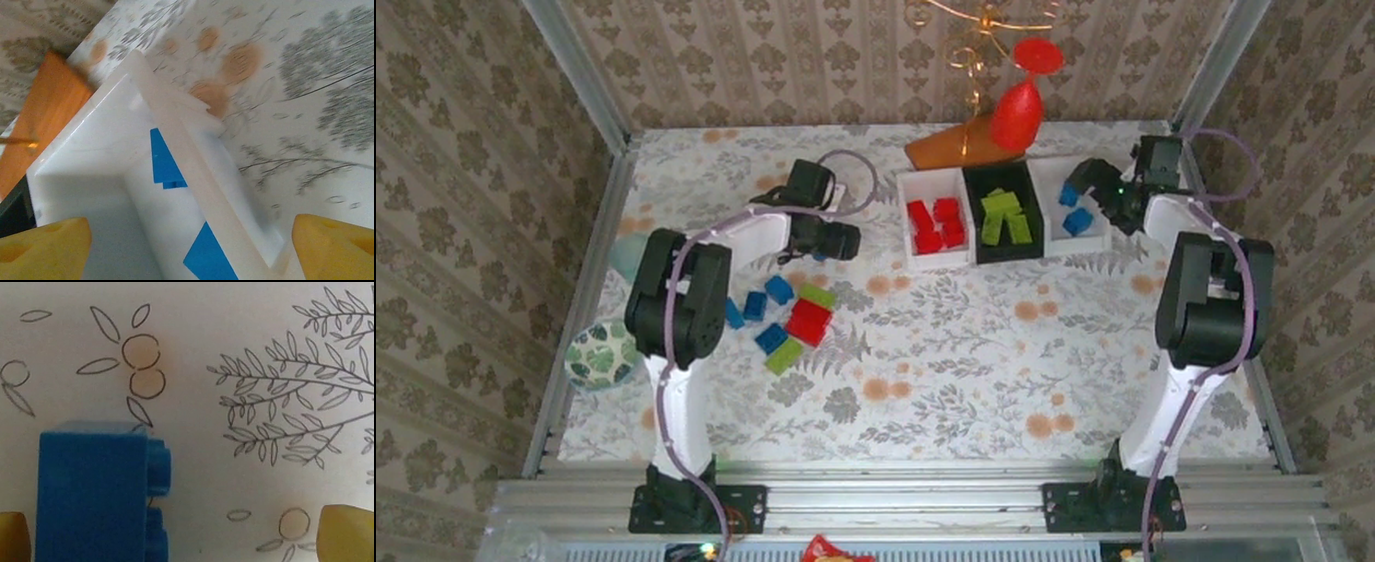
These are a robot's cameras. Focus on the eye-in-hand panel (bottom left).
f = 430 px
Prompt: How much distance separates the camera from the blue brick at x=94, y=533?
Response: 0.074 metres

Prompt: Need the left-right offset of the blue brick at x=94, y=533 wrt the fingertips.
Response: left: 0.014 metres

